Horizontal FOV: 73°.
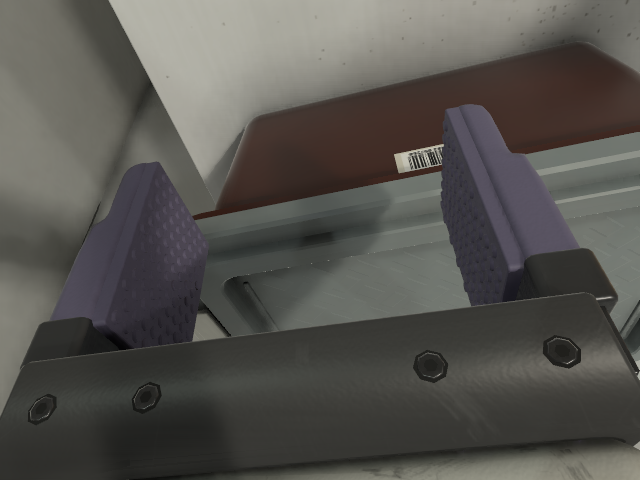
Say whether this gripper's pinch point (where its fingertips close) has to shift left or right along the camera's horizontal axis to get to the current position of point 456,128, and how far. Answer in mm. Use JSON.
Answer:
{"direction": "right", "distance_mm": 36}

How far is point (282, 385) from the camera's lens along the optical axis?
0.209ft

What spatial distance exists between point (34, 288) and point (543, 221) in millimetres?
640

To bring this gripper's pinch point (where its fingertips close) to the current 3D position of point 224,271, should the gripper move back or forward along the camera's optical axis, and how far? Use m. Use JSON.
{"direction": "forward", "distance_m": 0.076}

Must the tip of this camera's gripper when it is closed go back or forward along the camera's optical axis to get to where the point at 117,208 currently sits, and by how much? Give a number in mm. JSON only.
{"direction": "back", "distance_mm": 21}

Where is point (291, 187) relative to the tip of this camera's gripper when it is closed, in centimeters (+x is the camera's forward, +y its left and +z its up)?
(10.0, 1.2, 1.2)

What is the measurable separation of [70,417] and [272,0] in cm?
24.7

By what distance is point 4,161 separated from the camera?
0.547 meters

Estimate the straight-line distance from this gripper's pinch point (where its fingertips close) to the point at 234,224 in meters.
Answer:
0.075

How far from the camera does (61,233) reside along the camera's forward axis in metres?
0.629

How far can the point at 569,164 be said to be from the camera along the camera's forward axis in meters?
0.173

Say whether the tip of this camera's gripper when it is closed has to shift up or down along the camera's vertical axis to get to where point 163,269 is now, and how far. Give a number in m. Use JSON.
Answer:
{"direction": "down", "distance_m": 0.024}

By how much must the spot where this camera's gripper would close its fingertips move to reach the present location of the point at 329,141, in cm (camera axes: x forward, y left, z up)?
(12.5, -0.9, 4.2)

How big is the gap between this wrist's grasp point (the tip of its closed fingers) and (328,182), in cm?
9.7

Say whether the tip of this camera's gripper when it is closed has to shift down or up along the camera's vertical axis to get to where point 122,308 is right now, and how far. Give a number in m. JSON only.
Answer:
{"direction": "down", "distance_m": 0.031}

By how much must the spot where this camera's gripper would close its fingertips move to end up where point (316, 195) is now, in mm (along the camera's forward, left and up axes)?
(70, -1, 4)

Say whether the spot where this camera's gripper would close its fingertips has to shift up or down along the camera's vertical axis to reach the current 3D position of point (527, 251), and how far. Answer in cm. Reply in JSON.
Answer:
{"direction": "down", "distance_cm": 1.8}

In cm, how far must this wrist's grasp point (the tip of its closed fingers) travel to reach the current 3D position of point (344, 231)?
6.7

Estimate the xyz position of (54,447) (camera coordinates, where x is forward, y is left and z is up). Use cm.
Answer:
(6.4, 3.9, -3.1)

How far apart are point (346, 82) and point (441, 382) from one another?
0.862ft
